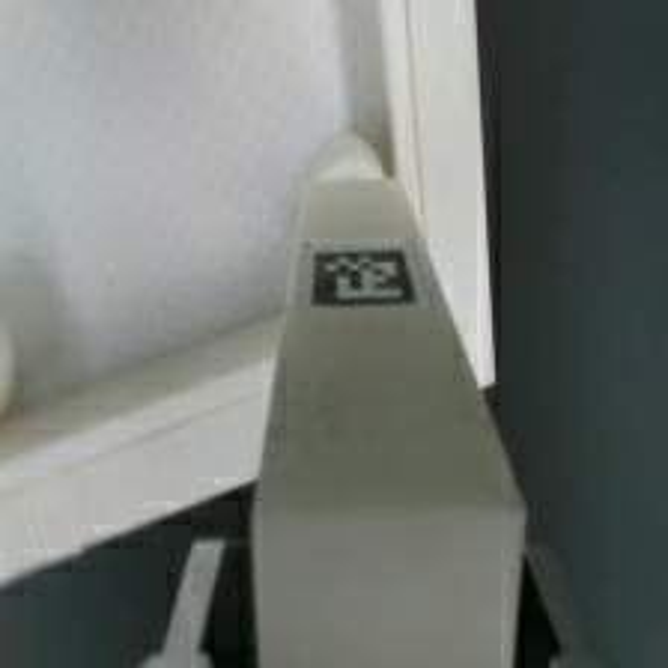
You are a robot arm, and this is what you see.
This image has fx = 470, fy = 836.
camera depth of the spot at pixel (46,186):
0.184 meters
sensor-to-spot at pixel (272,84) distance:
0.177 meters
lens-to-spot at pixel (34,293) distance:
0.194 meters
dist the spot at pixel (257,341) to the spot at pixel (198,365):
0.024 meters
